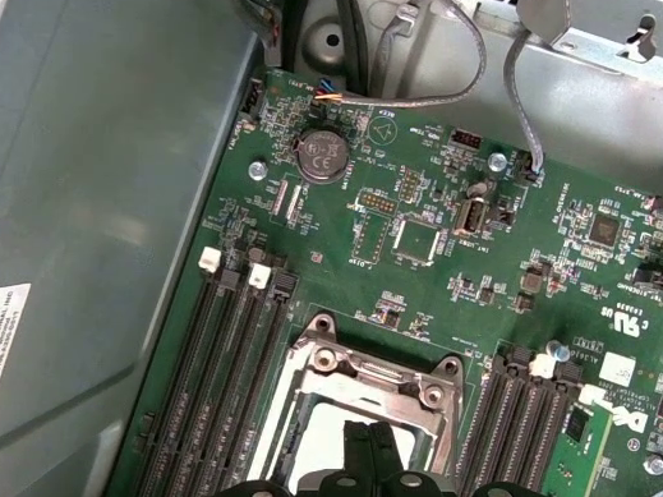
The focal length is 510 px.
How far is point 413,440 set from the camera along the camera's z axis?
0.20m

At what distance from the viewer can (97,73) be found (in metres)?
0.11

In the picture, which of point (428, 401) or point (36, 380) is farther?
point (428, 401)

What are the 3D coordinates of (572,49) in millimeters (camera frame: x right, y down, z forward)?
(68, -56, 138)

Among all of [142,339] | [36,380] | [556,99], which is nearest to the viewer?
[36,380]

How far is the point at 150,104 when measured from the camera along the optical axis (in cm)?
14.1

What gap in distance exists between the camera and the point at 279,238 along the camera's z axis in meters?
0.21

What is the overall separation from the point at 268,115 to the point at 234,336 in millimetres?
94

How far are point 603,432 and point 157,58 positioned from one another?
189 millimetres

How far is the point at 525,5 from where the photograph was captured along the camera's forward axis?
165 millimetres

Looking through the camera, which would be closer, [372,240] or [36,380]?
[36,380]

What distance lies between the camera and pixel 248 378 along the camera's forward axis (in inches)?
8.25

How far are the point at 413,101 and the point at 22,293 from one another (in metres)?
0.14

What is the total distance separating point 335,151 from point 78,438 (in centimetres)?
13.9

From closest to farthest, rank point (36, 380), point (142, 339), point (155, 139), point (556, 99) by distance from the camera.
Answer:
point (36, 380) → point (155, 139) → point (142, 339) → point (556, 99)

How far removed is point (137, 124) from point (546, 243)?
0.16 meters

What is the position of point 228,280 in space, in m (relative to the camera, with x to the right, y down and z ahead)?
(-0.039, 0.012, 0.193)

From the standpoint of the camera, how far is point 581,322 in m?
0.21

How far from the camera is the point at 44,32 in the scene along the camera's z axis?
0.09m

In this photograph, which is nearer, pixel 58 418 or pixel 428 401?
pixel 58 418

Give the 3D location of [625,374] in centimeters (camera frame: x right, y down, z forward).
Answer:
(12.2, 5.3, 20.8)

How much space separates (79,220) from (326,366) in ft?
0.37

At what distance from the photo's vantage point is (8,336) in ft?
0.36
